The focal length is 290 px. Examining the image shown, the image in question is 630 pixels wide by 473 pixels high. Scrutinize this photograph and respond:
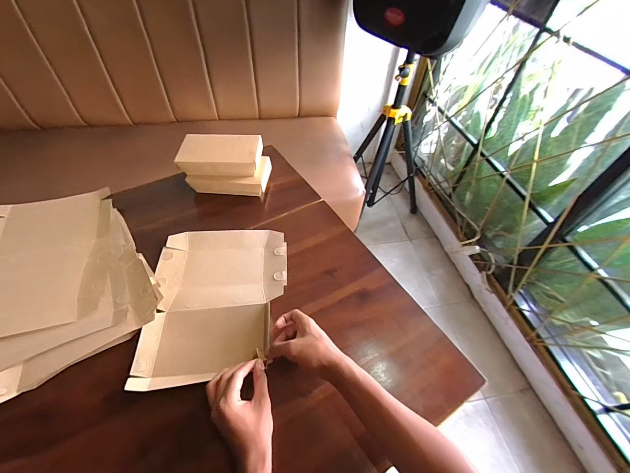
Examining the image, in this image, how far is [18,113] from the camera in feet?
4.082

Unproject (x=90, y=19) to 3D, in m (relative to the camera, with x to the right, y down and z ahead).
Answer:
(-0.845, -0.816, 1.108)

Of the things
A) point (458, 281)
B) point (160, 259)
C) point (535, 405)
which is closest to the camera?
point (160, 259)

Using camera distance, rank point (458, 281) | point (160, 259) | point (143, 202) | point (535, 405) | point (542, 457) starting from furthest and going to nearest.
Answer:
point (458, 281) → point (535, 405) → point (542, 457) → point (143, 202) → point (160, 259)

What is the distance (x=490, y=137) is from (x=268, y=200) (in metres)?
1.221

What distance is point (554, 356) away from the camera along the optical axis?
1.147 meters

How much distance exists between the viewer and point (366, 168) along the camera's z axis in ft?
5.308

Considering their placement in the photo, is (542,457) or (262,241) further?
(542,457)

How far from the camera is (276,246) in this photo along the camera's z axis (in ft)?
2.089

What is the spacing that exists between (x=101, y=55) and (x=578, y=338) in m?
2.308

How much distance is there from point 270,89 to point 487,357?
1.526m

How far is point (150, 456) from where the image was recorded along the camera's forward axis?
41.4 cm

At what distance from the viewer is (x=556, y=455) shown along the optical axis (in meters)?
1.063

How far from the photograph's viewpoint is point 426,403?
467 mm

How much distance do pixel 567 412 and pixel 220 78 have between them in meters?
1.909

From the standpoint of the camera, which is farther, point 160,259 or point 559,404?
point 559,404

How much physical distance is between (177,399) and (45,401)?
0.615 ft

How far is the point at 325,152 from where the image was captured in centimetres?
130.2

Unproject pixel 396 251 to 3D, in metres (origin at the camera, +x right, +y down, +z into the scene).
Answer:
(0.437, 0.081, 1.574)

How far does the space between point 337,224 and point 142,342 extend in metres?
0.445

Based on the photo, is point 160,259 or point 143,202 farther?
point 143,202

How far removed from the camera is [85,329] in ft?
1.624

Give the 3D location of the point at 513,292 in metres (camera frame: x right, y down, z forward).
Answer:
(0.856, 0.241, 1.272)
